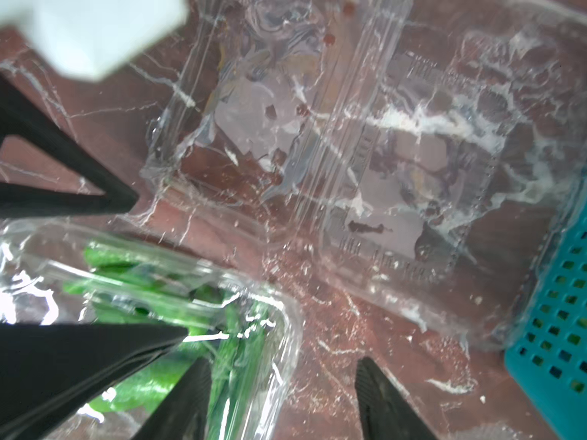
<question>Lateral offset, tool tip to the teal basket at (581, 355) (cm)? No need to be exact. Use signs: + is right.</question>
<answer>17</answer>
<question>find the forward offset of the teal basket from the fingertips along the approach axis
In cm, please. No need to be exact.</question>
<answer>4</answer>
